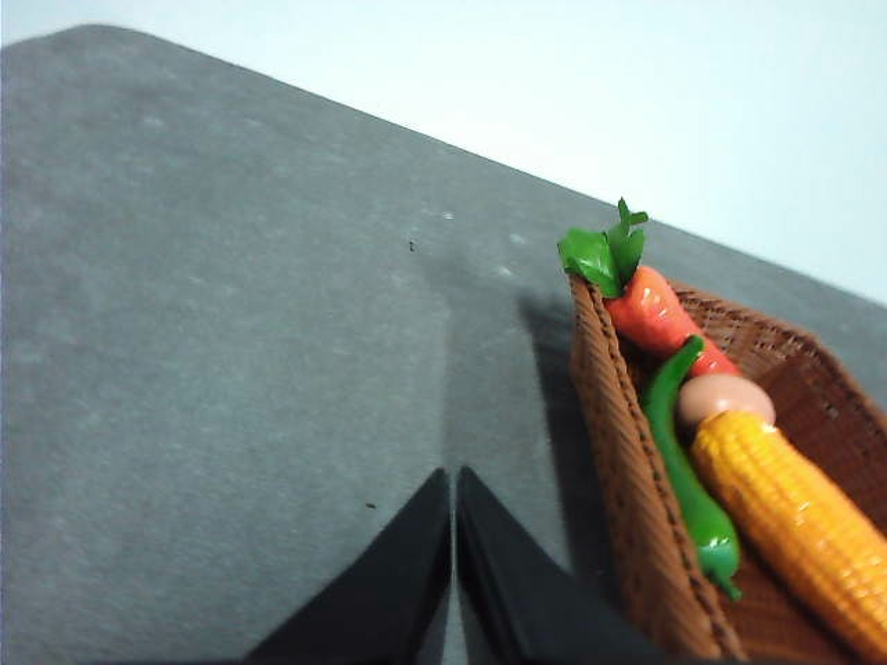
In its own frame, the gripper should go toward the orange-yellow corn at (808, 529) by 16.0 cm to the right and 11.3 cm down.
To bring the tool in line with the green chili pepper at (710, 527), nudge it right.
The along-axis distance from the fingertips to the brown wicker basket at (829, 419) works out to 25.3 cm.
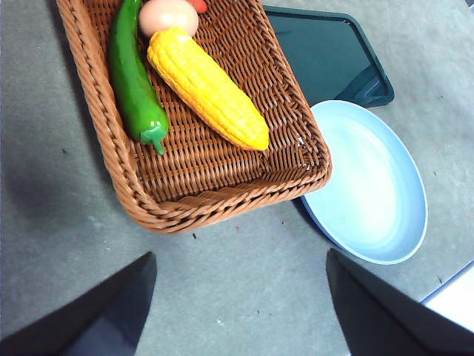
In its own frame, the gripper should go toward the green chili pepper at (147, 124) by 7.7 cm to the left and 1.8 cm up.
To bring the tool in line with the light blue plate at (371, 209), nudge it right.
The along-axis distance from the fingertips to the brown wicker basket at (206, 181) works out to 19.1 cm.
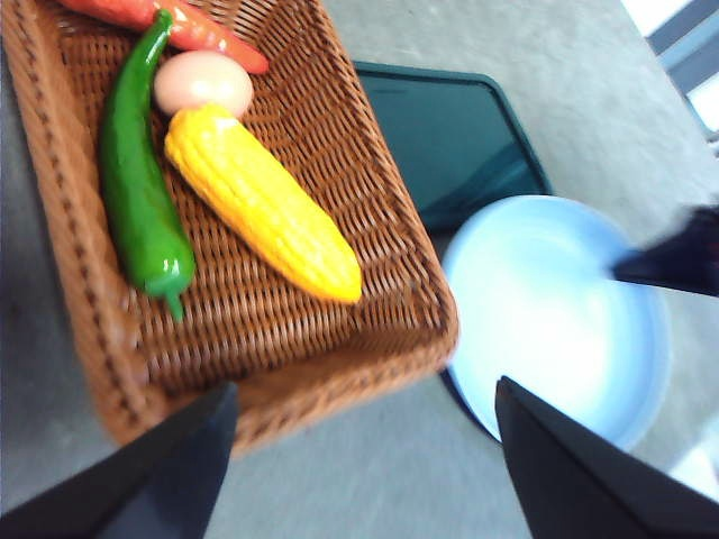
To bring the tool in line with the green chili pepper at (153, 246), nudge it left.
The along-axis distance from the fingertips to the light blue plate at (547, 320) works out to 30.3 cm.
